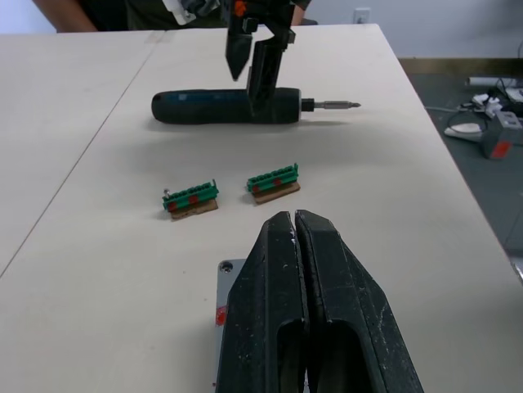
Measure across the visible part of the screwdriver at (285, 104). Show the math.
Real span: about 21.9 cm
Edges: (151, 106), (359, 104)
Apparent span = sqrt((359 - 151)^2 + (106 - 104)^2) = 208 px
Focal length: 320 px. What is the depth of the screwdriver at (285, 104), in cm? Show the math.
Depth = focal length * real span / apparent span = 320 * 21.9 / 208 = 33.7 cm
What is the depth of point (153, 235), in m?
0.243
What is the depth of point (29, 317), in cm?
20.2
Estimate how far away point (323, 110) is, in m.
0.346
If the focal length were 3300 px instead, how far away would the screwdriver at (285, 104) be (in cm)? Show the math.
Depth = focal length * real span / apparent span = 3300 * 21.9 / 208 = 347.5 cm
